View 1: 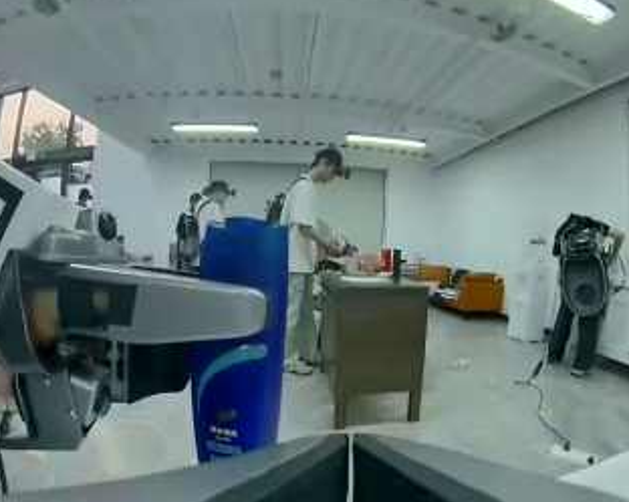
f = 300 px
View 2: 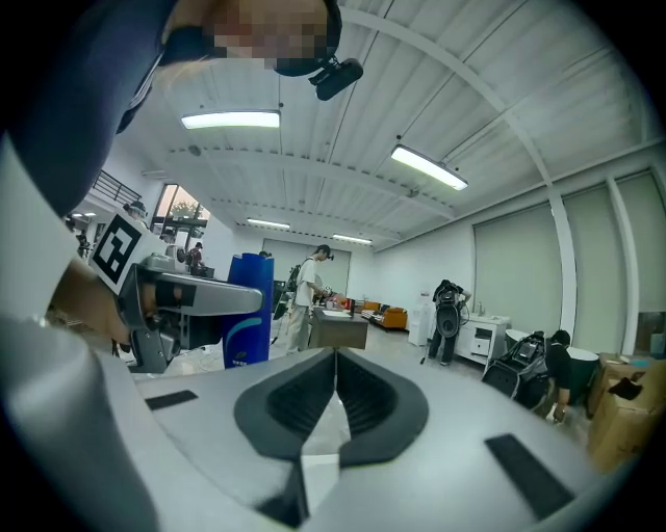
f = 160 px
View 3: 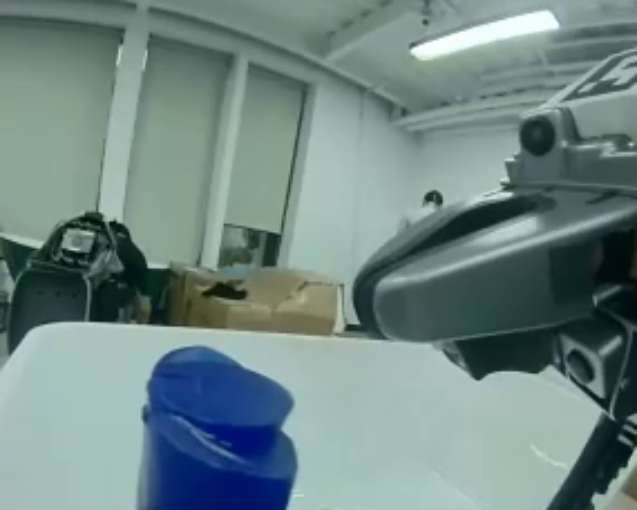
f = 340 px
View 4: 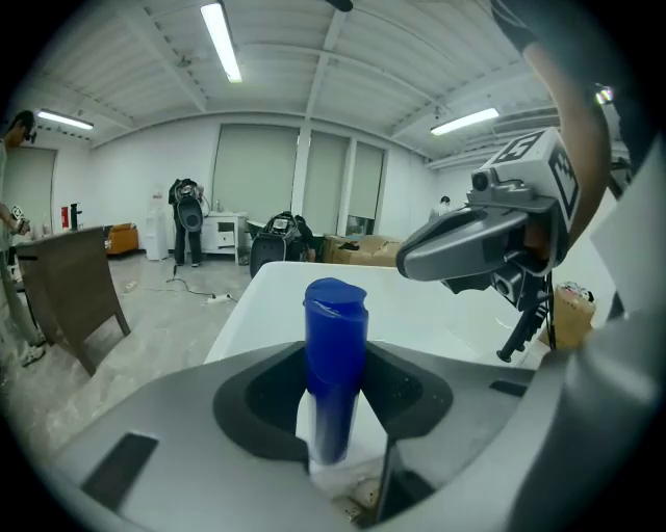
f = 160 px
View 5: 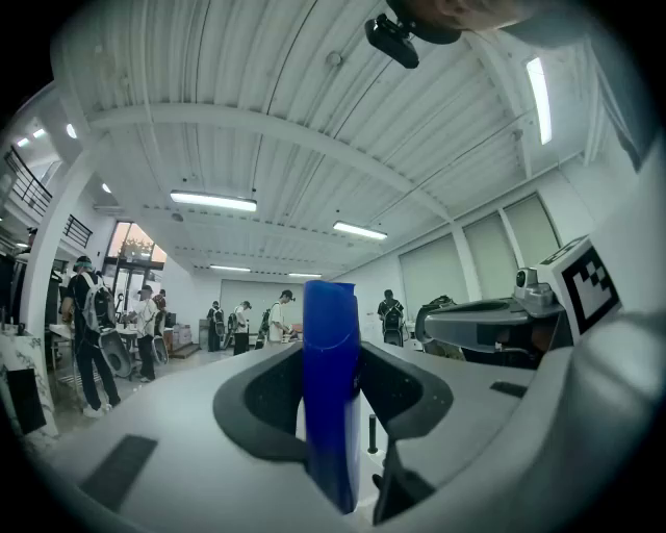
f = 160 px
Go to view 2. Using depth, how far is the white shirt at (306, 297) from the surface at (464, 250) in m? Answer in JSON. {"result_m": 3.27}
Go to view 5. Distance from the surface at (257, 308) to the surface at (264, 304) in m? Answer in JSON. {"result_m": 0.31}
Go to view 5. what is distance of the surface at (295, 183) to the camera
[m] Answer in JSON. {"result_m": 2.12}
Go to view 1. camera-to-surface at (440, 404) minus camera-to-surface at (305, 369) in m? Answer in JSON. {"result_m": -0.51}
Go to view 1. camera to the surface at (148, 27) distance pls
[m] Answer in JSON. {"result_m": 2.65}
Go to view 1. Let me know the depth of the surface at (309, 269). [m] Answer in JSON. {"result_m": 2.17}
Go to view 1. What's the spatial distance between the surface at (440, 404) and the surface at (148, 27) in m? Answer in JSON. {"result_m": 4.25}
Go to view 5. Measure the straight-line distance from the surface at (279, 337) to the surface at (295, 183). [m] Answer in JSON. {"result_m": 2.60}
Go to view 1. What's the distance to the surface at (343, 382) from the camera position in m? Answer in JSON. {"result_m": 1.53}
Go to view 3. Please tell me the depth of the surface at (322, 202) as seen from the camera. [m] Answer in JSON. {"result_m": 4.03}
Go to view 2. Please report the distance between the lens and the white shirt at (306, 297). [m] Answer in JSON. {"result_m": 2.06}
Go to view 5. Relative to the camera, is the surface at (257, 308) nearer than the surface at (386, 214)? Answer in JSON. {"result": false}
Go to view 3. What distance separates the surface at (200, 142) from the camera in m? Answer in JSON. {"result_m": 3.25}
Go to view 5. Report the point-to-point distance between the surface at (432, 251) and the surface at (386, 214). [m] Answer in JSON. {"result_m": 1.56}
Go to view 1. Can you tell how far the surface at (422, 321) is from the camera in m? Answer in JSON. {"result_m": 1.48}
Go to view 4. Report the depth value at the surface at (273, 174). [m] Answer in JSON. {"result_m": 2.74}
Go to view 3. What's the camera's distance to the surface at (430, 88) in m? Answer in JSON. {"result_m": 4.10}
